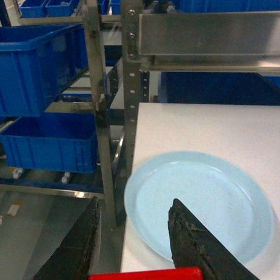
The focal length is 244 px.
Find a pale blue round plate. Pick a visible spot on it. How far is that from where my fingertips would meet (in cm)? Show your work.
Where the fingertips would meet: at (133, 206), depth ≈ 10.1 cm
Pale blue round plate: at (198, 206), depth ≈ 33.2 cm
Forward = object depth - fingertip depth = 33.2 - 10.1 = 23.1 cm
Right of the fingertips ≈ 11.0 cm
Down from the fingertips ≈ 5.3 cm
Distance = √(forward² + right² + down²) = √(23.1² + 11.0² + 5.3²) = 26.1 cm
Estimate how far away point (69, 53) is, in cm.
81.1
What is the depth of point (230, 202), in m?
0.334
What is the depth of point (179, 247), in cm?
8.6
